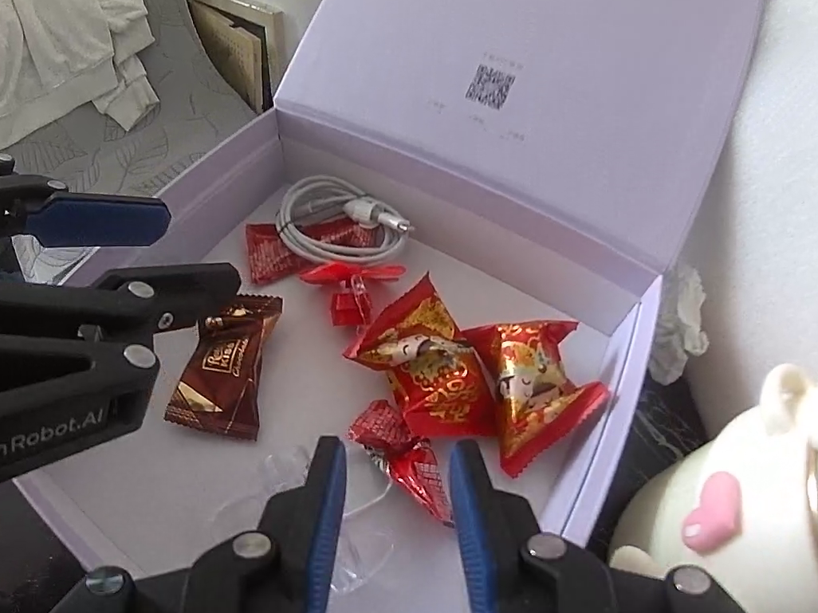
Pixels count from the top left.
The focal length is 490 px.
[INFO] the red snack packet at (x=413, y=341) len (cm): 6.7
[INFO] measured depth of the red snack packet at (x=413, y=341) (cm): 20.2
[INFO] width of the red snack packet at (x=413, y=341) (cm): 3.9
